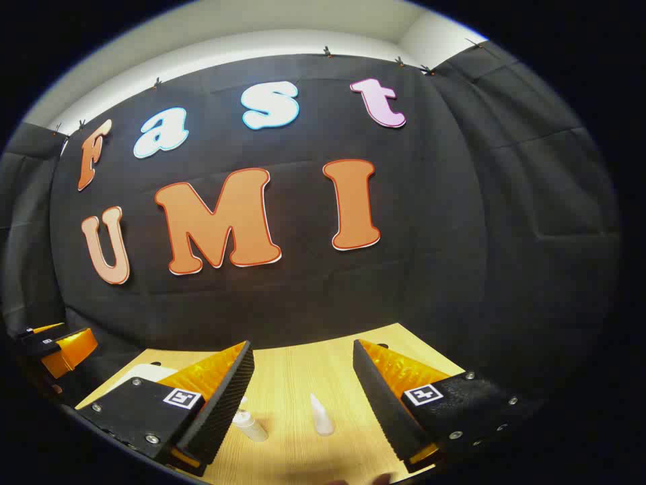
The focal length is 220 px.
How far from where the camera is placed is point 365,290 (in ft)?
2.27

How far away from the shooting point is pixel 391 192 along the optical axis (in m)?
0.65

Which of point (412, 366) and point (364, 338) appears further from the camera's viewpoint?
point (364, 338)

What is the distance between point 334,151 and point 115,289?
0.93 metres

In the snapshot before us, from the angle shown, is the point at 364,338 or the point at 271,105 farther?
the point at 364,338

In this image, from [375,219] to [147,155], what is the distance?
765 mm

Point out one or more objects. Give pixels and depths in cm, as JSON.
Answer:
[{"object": "wooden table", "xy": [297, 377], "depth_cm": 49.4}]

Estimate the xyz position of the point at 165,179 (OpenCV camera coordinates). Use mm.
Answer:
(-454, -219, 488)

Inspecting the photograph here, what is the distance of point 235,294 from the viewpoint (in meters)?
0.59

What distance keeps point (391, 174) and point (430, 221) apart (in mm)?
238

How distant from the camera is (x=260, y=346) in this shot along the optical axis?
0.65 meters

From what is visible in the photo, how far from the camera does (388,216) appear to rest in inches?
26.14

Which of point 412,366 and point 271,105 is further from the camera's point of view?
point 271,105

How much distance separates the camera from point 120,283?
489mm

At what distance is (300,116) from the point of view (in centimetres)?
55.0

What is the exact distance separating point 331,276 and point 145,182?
26.59 inches

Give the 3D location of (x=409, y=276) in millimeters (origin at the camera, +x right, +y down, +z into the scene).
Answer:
(313, 134, 725)

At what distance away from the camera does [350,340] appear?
2.213ft
